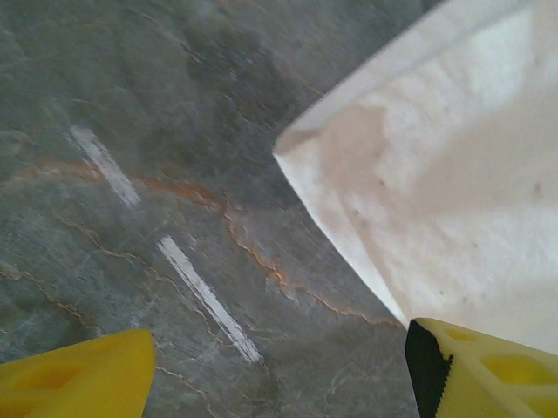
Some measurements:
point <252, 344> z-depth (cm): 16.1
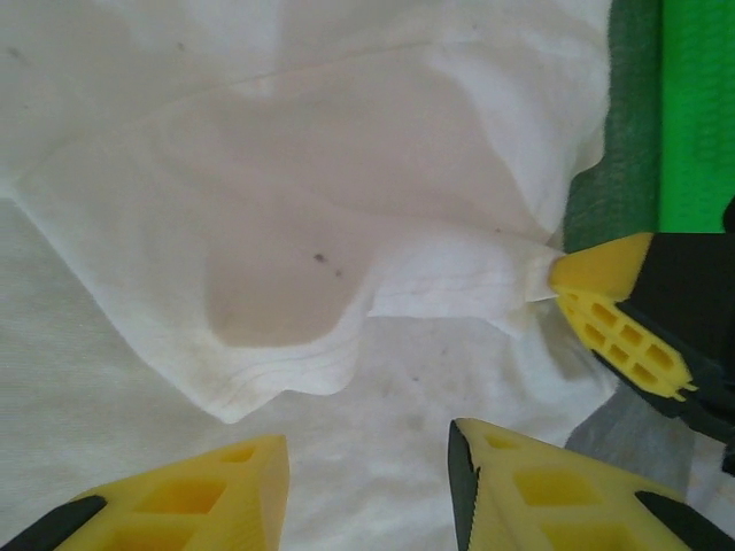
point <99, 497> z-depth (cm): 6.4
